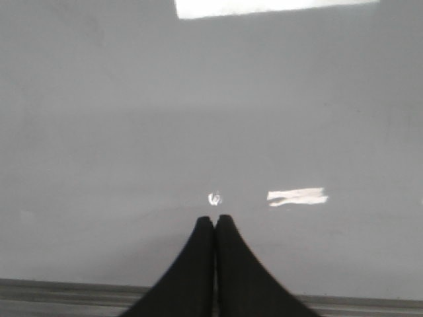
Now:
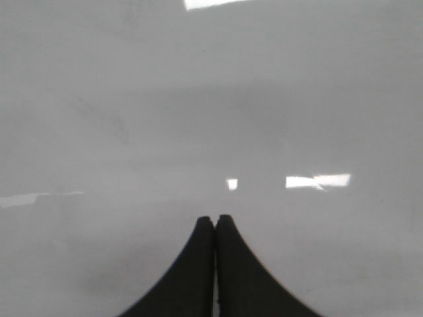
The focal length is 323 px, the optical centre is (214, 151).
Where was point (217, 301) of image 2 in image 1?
on the gripper
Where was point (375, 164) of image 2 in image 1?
[355, 76]
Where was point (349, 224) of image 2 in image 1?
[326, 137]
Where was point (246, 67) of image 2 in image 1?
out of view
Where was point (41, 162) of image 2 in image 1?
[10, 64]
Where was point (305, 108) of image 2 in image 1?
[289, 17]
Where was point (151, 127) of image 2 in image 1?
[129, 31]
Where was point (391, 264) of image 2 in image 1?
[366, 179]
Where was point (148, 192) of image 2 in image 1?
[121, 99]
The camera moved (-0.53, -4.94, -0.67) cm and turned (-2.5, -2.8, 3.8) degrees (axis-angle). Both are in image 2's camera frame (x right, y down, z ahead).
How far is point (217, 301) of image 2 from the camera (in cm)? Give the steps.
Same point in image 1: it moves with the camera, so can't triangulate
Depth by eye ≈ 9.3 cm
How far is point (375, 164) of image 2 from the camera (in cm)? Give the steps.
Same point in image 1: (355, 76)
Lens distortion: small
Without the rotation = (355, 76) rotated by (2.5, 2.8, -3.8) degrees = (370, 49)
Parallax in y = 49 − 164 = -115 px
Pixels from centre = 49 − 151 = -102 px
Depth = (focal length × move down − pixels from centre × move ahead) / parallax = (323 × (-4.94) − (-102) × (-0.67)) / (-115) = (-1595.62 − 68.34) / (-115) = -1663.96 / (-115) = 14.5 cm
